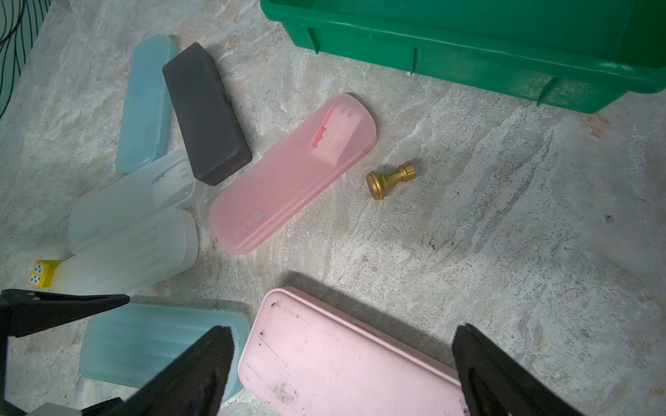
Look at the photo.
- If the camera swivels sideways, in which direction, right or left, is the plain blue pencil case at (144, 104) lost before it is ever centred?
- right
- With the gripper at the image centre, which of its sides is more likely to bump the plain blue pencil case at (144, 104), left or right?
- left
